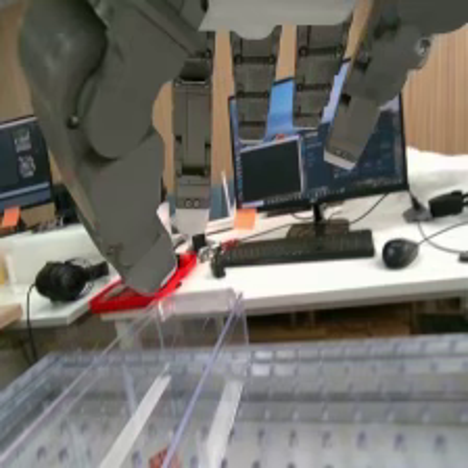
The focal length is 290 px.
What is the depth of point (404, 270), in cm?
60.1
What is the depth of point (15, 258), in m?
1.224
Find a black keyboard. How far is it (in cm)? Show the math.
Position in the image: (356, 245)
Edges: (211, 262), (372, 241)
Apparent span = sqrt((372 - 211)^2 + (262 - 241)^2) = 162 px
Real span: about 43.0 cm
Distance from the camera = focal length * real span / apparent span = 290 * 43.0 / 162 = 77.0 cm
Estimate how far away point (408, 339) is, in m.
0.292
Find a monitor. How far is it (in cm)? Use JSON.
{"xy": [26, 164], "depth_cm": 142.8}
